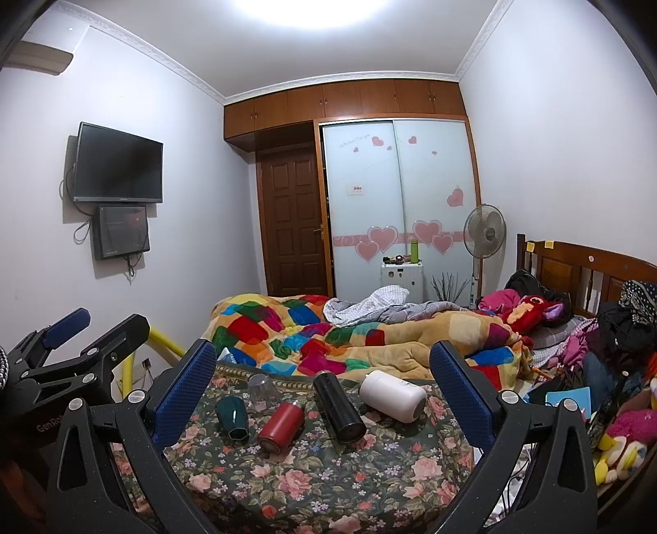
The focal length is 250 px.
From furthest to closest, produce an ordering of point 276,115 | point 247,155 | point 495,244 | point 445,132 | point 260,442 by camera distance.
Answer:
point 247,155
point 276,115
point 445,132
point 495,244
point 260,442

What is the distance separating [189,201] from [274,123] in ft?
3.807

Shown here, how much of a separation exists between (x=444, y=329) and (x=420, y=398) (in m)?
0.441

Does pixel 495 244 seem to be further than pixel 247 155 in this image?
No

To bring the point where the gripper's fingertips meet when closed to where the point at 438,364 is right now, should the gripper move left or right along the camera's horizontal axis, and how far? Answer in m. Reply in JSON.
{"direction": "right", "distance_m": 0.056}

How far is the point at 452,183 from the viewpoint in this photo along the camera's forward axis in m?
2.045

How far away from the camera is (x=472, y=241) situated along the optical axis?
64.68 inches

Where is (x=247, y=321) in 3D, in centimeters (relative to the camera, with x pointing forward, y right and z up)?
(104.5, -30.9, -21.2)

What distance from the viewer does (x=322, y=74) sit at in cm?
196.8

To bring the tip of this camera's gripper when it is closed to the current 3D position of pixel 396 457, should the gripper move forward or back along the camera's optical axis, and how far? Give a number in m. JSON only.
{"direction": "forward", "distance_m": 0.224}

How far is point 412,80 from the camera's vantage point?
188.1 cm

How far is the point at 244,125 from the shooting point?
2260mm

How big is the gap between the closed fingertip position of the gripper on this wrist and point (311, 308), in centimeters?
119.7

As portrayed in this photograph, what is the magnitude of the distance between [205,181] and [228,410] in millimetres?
2125

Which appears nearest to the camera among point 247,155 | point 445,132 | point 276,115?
point 445,132

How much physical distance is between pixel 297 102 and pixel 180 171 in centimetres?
133.5

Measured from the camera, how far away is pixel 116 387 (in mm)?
945

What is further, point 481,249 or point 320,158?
point 320,158

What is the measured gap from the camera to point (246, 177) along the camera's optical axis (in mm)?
2929

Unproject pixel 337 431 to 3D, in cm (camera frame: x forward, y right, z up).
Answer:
(39.6, 3.2, -29.1)

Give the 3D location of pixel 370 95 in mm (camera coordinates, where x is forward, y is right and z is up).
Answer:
(1996, 488, 1703)

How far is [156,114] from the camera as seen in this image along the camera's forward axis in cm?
128.9

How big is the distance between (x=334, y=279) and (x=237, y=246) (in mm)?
1130

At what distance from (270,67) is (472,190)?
2.196 meters

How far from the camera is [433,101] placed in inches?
74.59

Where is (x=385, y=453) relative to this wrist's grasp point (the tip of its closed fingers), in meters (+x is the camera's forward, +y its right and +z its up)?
(0.240, 0.119, -0.298)

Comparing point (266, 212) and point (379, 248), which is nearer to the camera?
point (379, 248)
